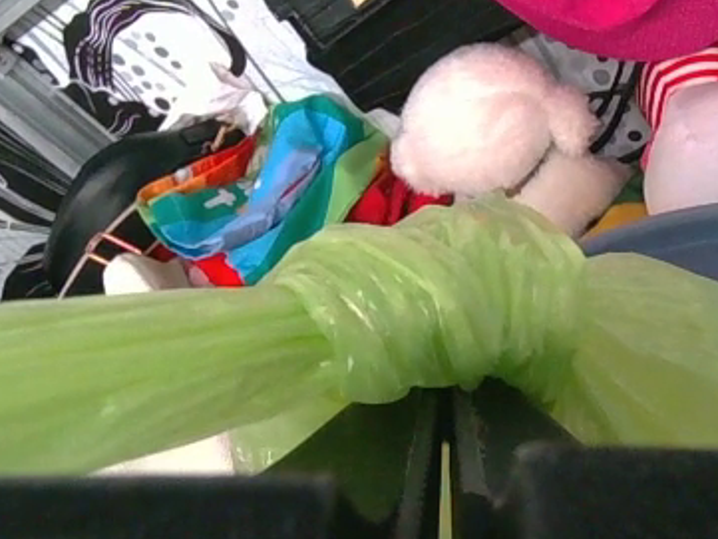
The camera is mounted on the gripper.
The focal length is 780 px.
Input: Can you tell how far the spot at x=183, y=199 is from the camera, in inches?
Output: 25.9 inches.
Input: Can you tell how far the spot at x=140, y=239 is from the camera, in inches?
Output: 26.1 inches.
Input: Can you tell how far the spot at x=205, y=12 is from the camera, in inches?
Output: 26.9 inches.
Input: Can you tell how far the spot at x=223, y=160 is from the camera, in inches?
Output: 27.8 inches.
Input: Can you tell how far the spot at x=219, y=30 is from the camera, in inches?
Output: 27.4 inches.
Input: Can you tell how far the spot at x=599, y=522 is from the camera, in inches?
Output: 1.3 inches.
